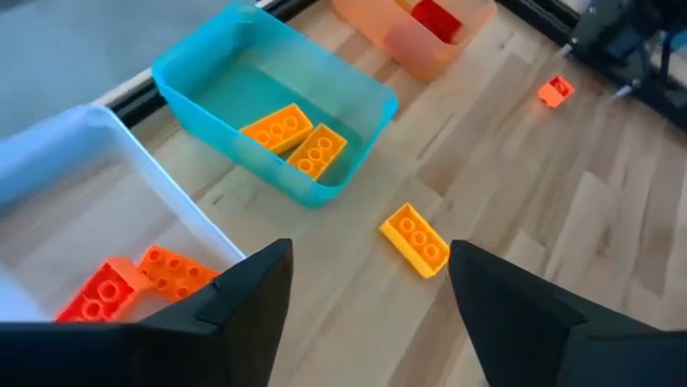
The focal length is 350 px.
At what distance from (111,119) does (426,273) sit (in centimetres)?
28.7

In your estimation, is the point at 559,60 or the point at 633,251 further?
the point at 559,60

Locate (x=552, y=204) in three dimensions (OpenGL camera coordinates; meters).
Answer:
(0.242, -0.009, -0.405)

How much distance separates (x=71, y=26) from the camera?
1.321 metres

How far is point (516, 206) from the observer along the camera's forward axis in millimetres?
391

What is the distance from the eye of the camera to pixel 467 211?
37.2 cm

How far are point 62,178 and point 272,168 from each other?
6.74 inches

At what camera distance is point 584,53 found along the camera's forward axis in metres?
0.523

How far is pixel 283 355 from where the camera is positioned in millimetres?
274

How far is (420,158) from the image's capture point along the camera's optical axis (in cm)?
38.6

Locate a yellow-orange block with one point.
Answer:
[415, 239]

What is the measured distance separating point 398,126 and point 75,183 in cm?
31.5

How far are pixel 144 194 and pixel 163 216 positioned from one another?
27 millimetres

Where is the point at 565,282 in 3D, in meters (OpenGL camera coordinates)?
(0.232, -0.090, -0.365)

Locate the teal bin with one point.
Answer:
[220,75]

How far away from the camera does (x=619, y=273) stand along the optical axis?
386 millimetres

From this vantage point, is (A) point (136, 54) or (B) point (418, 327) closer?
(B) point (418, 327)

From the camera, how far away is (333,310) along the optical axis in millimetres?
297

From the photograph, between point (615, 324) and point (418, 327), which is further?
point (418, 327)
